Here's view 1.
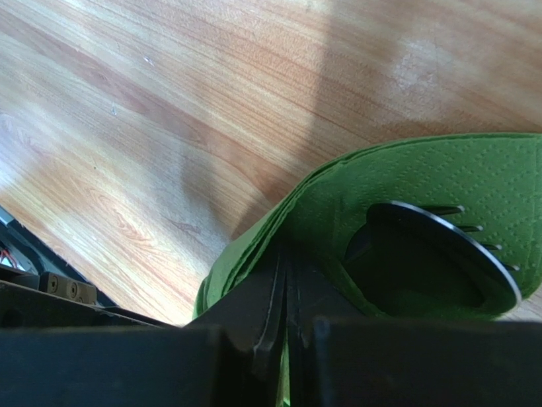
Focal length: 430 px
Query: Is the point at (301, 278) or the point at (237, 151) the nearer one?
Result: the point at (301, 278)
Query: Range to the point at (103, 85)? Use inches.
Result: 6.7 in
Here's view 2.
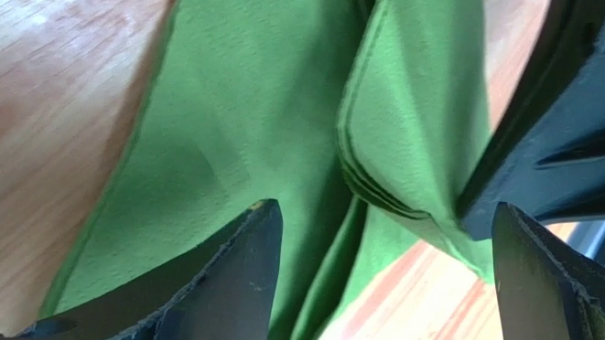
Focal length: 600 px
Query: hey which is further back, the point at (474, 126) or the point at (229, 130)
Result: the point at (474, 126)
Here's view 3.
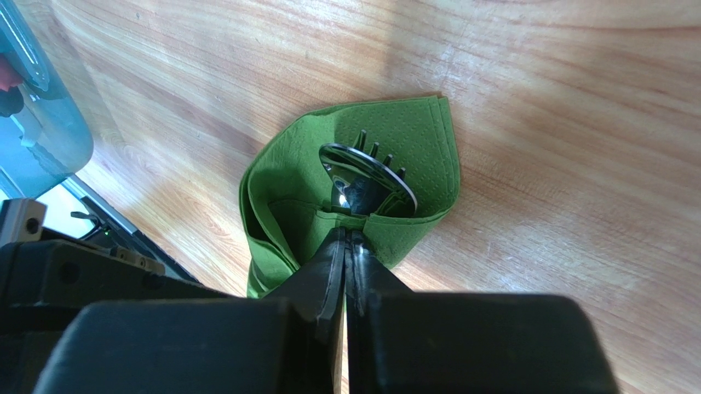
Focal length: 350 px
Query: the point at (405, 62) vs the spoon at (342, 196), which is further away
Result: the spoon at (342, 196)
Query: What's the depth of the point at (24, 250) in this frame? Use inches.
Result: 4.5 in
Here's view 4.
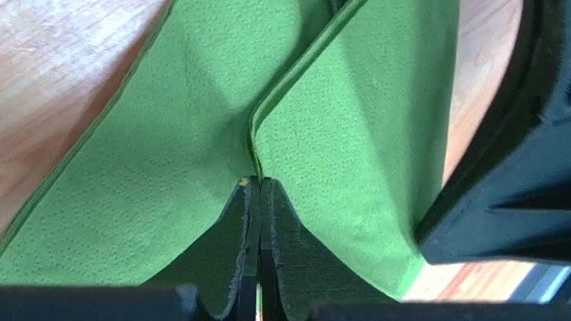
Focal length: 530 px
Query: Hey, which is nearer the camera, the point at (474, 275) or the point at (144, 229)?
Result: the point at (144, 229)
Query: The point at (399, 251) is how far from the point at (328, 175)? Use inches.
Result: 1.7 in
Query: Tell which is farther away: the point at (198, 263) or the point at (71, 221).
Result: the point at (71, 221)
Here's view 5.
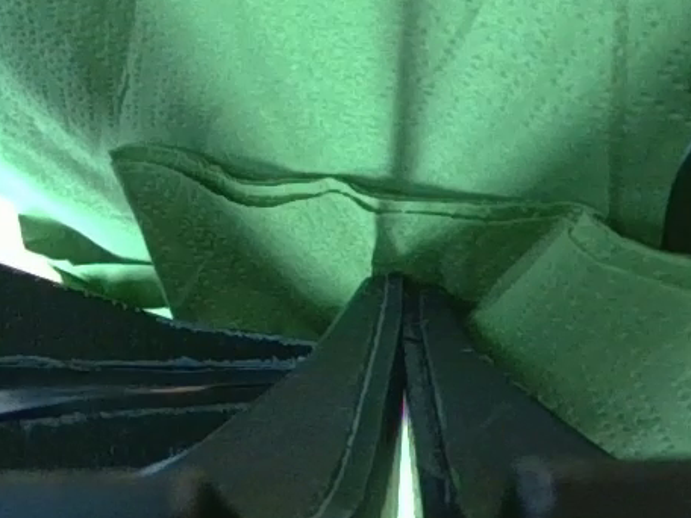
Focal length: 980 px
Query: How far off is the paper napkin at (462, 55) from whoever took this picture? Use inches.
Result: 4.2 in
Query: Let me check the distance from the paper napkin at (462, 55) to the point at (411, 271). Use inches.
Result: 1.6 in
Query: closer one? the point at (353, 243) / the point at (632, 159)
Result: the point at (632, 159)
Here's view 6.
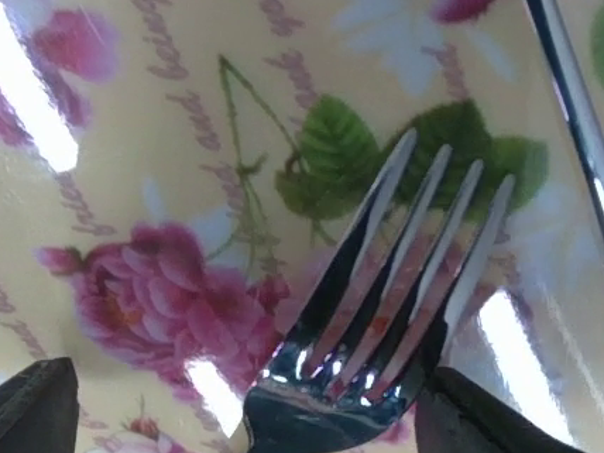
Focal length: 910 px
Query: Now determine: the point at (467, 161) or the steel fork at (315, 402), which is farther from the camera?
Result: the steel fork at (315, 402)
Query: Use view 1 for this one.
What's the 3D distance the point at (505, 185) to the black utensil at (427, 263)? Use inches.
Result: 1.2 in
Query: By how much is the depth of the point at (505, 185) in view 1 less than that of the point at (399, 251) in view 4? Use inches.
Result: 4.4 in
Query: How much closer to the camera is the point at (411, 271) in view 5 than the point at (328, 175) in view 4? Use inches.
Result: 1.4 in
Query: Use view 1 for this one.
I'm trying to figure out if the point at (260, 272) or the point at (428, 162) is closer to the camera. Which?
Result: the point at (428, 162)
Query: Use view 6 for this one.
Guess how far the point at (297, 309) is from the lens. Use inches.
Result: 5.7 in
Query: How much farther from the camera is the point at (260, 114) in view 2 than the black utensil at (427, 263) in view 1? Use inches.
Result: 2.3 in
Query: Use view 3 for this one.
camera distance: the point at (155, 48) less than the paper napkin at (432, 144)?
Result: no
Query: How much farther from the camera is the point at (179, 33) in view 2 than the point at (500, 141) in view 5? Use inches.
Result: 1.2 in
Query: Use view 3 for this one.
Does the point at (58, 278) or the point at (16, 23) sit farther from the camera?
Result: the point at (16, 23)
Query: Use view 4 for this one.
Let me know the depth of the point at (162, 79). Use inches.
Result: 5.6 in
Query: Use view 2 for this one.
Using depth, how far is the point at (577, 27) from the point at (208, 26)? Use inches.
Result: 3.6 in
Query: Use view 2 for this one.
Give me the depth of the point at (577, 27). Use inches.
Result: 5.5 in
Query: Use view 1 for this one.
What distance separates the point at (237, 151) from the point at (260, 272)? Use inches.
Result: 1.8 in
